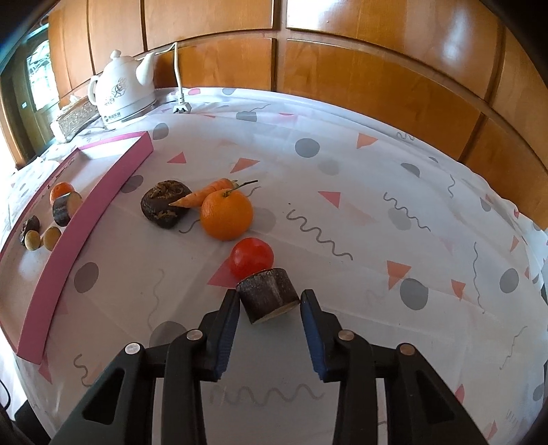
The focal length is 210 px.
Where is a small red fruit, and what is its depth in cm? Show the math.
Position in the image: (252, 255)
Edge pixels: (228, 265), (270, 247)
Span in the image = sqrt((270 - 228)^2 + (265 - 247)^2) = 46 px
Physical span: about 3.1 cm
Distance from the camera = focal length * physical span / span in the image = 210 * 3.1 / 46 = 14.2 cm
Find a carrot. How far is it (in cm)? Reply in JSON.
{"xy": [192, 200], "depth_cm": 16.2}
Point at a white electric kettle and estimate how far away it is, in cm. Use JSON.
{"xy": [124, 88], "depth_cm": 28.0}
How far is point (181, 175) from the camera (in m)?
0.21
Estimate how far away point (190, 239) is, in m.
0.16
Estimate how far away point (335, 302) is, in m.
0.14
